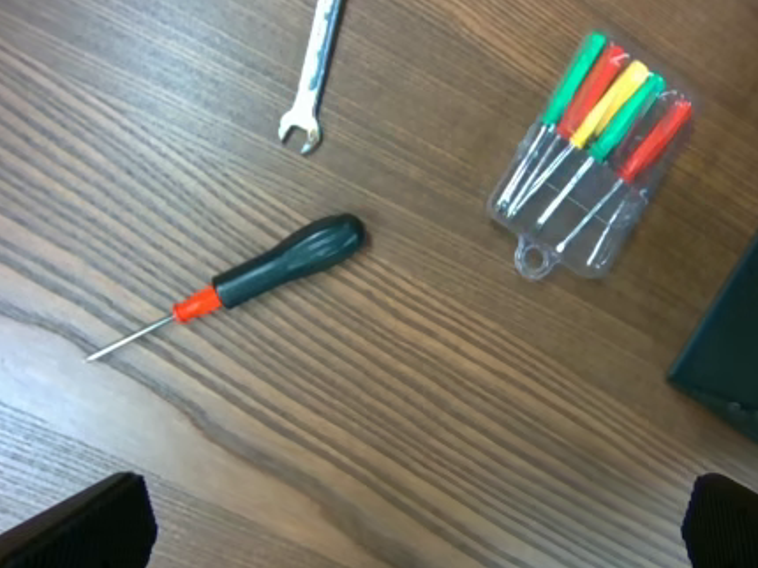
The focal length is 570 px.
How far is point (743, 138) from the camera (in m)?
0.32
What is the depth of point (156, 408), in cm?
28.4
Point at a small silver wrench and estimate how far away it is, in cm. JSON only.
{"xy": [300, 119], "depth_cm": 27.8}
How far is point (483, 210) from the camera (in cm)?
29.8
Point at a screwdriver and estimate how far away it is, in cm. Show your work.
Location: (326, 242)
Endpoints: (89, 361), (362, 224)
Size in pixels = sqrt((362 - 89)^2 + (361 - 224)^2) = 305 px
True size: about 14.9 cm
Depth = focal length * true size / size in pixels = 570 * 14.9 / 305 = 27.8 cm
